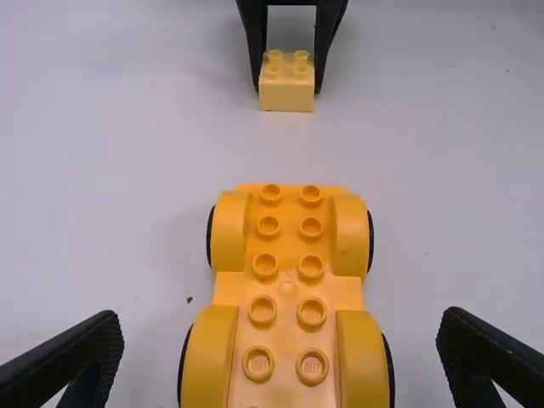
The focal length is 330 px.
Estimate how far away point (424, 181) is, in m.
0.170
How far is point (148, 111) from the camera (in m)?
0.203
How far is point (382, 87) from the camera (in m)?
0.218
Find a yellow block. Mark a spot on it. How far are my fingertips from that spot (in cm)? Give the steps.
Where the fingertips would meet: at (281, 327), depth ≈ 9.5 cm
Yellow block: at (287, 76), depth ≈ 19.3 cm
Forward = object depth - fingertip depth = 19.3 - 9.5 = 9.8 cm
Right of the fingertips ≈ 0.4 cm
Down from the fingertips ≈ -11.0 cm
Total distance = √(forward² + right² + down²) = √(9.8² + 0.4² + (-11.0)²) = 14.7 cm
